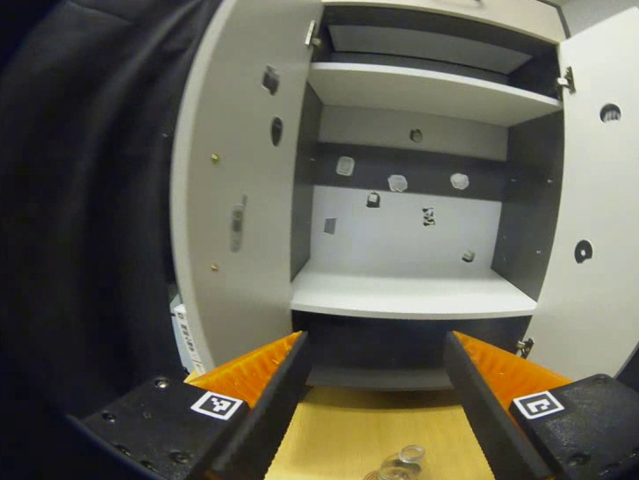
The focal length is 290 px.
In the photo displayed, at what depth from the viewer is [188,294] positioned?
0.190 meters

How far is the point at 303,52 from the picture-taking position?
1.078 feet

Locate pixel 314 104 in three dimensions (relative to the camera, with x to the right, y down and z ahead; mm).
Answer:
(-23, -323, 532)

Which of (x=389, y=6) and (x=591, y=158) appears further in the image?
(x=389, y=6)

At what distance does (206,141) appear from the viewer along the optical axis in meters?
0.179

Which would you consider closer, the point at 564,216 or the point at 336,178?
the point at 564,216

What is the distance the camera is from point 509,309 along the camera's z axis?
39.0 cm

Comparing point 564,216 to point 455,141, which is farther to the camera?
point 455,141

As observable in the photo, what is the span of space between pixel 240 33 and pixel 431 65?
0.584 metres

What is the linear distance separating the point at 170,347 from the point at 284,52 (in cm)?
100.4

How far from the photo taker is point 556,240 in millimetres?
348

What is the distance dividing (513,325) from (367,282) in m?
0.326

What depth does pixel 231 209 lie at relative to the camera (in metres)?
0.237

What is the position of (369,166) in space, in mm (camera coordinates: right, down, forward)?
(115, -199, 640)

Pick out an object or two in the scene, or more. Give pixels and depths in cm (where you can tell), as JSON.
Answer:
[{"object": "wooden table", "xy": [345, 430]}, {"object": "small clear bottle", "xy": [403, 462]}, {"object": "white cabinet", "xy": [415, 294], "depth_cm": 49.8}]

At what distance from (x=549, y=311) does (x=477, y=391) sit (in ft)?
1.340

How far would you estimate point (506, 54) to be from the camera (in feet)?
1.253

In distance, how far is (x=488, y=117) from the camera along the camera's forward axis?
49.9 centimetres
